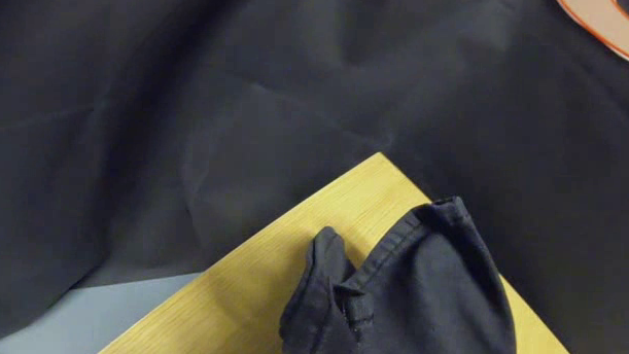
The point at x=591, y=269 appears at a camera distance of 34 centimeters.
Measured in 3D, the distance from the point at x=591, y=269 to the point at x=625, y=218 is 11 centimeters.
The point at x=602, y=299 has a depth from the camera of 33 centimeters.
Measured from the camera, the closer of the point at x=605, y=163 and the point at x=540, y=188 is the point at x=605, y=163.
The distance from the camera to the point at x=621, y=271 is 31 centimeters.
Between the point at x=77, y=299 and the point at x=625, y=218, the one that lies farther from the camera is the point at x=77, y=299.
Measured in 3D, the distance from the point at x=540, y=188 to the point at x=602, y=299 is 23 centimeters.
